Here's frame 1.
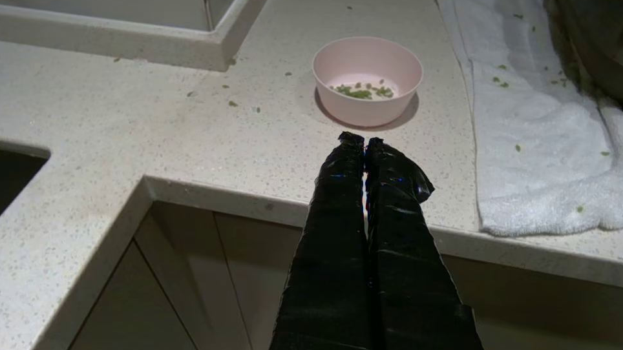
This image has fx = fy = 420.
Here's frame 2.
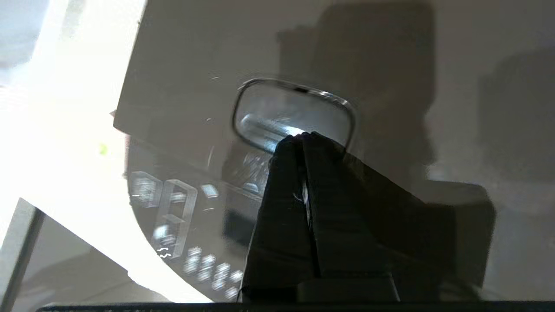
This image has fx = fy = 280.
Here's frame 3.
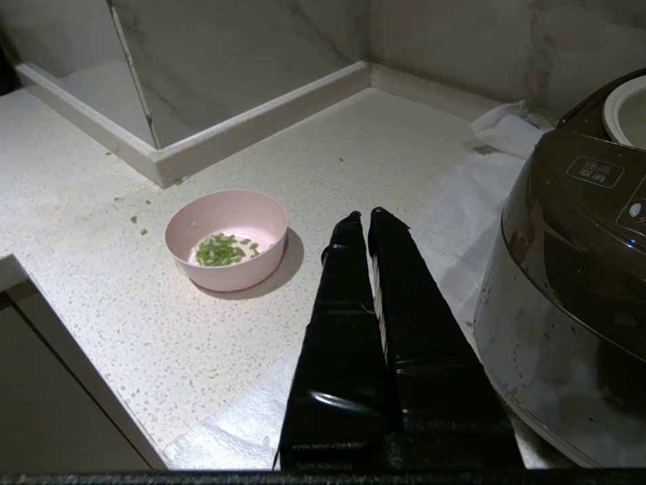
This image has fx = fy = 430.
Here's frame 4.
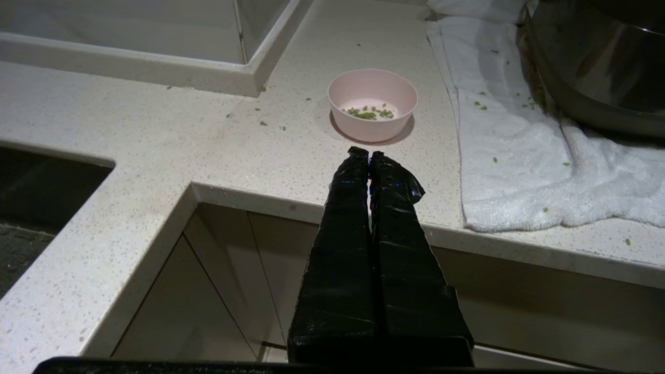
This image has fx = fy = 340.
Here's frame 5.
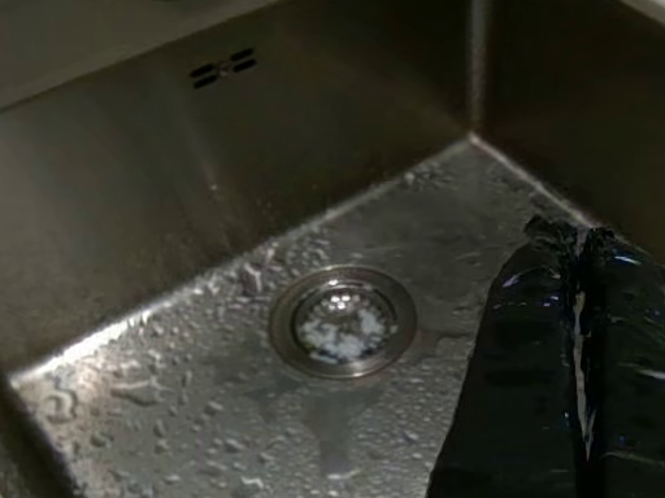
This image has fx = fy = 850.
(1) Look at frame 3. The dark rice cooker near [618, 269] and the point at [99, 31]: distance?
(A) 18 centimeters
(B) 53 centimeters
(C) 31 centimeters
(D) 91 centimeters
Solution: (B)
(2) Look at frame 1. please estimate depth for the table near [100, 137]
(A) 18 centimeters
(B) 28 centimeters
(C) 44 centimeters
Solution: (C)
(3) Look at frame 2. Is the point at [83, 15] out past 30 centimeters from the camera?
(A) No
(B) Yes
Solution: (B)
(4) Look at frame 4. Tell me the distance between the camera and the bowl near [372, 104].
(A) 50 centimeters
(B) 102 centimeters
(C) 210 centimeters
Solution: (A)
